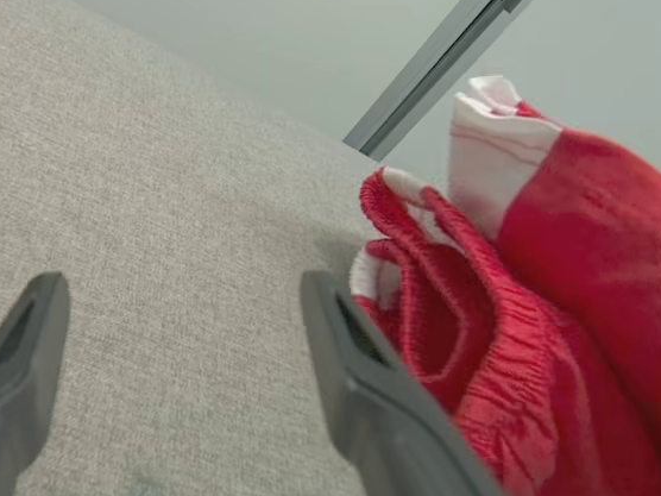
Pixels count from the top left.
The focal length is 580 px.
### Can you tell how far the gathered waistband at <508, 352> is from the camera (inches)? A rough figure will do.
7

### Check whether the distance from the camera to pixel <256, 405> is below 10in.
Yes

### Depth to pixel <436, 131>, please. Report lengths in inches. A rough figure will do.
30

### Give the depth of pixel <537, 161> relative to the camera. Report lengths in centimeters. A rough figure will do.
20

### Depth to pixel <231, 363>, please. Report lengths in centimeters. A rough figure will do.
19

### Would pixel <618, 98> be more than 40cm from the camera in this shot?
Yes

